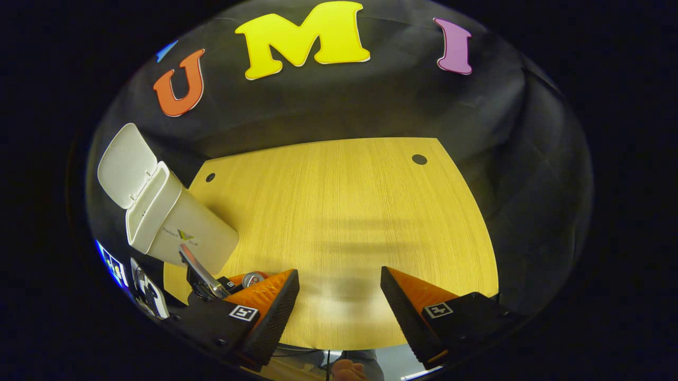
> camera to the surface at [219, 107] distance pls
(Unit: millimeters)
About 398 mm
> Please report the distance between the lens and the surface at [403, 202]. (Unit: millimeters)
About 439 mm
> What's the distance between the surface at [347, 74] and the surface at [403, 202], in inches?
About 17.4 in
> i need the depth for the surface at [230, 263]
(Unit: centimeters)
About 36.0 cm
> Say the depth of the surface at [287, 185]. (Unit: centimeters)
About 51.1 cm
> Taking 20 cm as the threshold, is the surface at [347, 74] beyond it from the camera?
Yes
